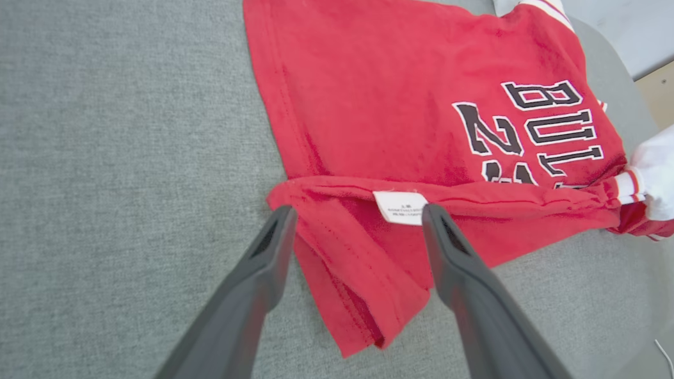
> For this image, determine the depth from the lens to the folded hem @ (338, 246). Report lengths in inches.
5.8
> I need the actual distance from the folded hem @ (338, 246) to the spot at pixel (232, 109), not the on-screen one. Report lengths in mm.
89
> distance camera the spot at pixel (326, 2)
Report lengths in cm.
19.7
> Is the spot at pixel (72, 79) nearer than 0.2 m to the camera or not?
Yes.
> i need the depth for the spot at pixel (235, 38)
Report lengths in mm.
173
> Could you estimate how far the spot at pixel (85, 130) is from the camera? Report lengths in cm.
13.5
